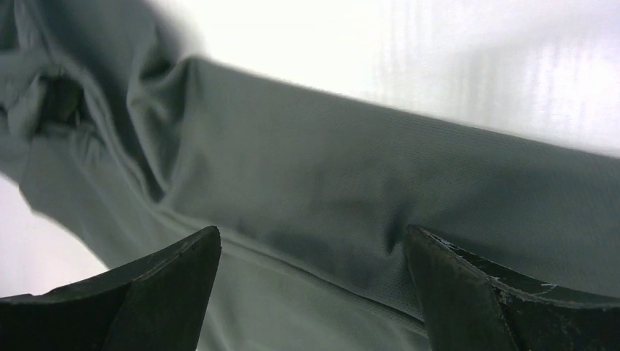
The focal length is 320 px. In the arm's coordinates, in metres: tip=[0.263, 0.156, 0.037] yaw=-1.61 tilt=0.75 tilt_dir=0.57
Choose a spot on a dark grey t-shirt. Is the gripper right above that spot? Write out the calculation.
Dark grey t-shirt: pixel (158, 148)
Going straight down, the gripper lands at: (327, 225)
Error right in the image ≈ -0.114 m
Error up in the image ≈ 0.034 m
Image right, in the arm's axes = (cos(yaw), sin(yaw)) = (cos(-1.61), sin(-1.61)) = (-0.039, -0.999)
Image up, in the arm's axes = (-sin(yaw), cos(yaw)) = (0.999, -0.039)
Move = error right × image right + error up × image up = -0.114 × (-0.039, -0.999) + 0.034 × (0.999, -0.039) = (0.038, 0.113) m
New position = tip + move = (0.263, 0.156) + (0.038, 0.113) = (0.301, 0.269) m
Distance to move = √(0.038² + 0.113²) = 0.119 m
Lined up (within 0.02 m)? 0.119 ≥ 0.02, so no
